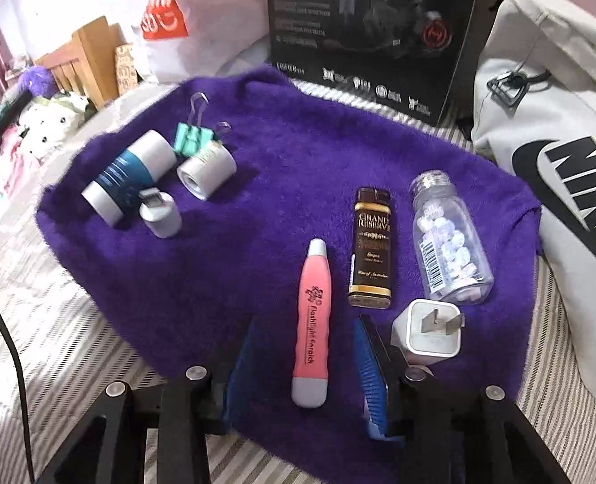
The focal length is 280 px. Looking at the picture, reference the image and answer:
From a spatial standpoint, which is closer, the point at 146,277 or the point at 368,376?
the point at 368,376

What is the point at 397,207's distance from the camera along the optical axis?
177mm

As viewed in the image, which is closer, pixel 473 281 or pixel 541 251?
pixel 473 281

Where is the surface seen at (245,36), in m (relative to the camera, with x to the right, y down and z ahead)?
(-0.064, -0.243, 0.255)

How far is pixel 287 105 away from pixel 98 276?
0.194 meters

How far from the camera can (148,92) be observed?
313 millimetres

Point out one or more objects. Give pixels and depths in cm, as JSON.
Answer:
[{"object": "pink flashlight pen", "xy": [312, 323], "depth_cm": 12.7}, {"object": "purple towel", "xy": [282, 179], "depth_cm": 19.2}]

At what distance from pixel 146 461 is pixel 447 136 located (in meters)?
0.353

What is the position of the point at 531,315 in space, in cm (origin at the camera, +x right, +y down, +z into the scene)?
(12.0, 3.7, 10.0)

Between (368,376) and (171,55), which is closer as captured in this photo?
(368,376)

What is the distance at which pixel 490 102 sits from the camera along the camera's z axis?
17.0 cm

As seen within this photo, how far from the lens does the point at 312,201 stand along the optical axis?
181mm

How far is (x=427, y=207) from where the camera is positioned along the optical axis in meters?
0.150

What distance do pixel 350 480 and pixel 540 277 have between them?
0.631 ft

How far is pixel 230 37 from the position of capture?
24.9 centimetres

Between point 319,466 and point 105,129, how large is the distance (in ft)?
1.323

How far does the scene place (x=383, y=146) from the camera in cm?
19.0

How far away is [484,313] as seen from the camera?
0.427 ft
